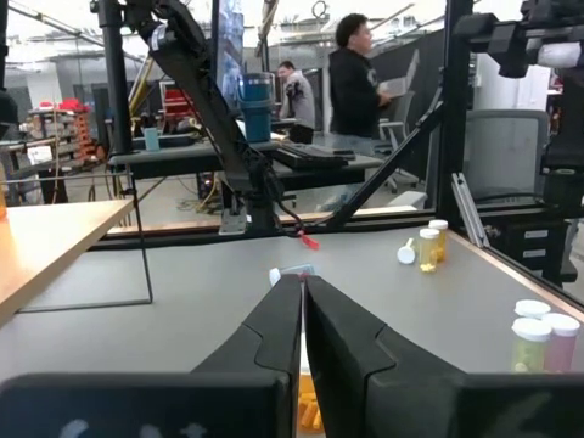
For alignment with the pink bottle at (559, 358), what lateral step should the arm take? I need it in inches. Looks like 9 in right.
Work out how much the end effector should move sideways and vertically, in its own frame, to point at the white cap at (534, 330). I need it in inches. Move the gripper 8 in right and 6 in down.
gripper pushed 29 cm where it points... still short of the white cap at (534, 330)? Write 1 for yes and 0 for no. 0
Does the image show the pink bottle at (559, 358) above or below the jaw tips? In the image, the pink bottle at (559, 358) is below the jaw tips.
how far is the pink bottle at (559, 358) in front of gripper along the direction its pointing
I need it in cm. Around 17 cm forward.
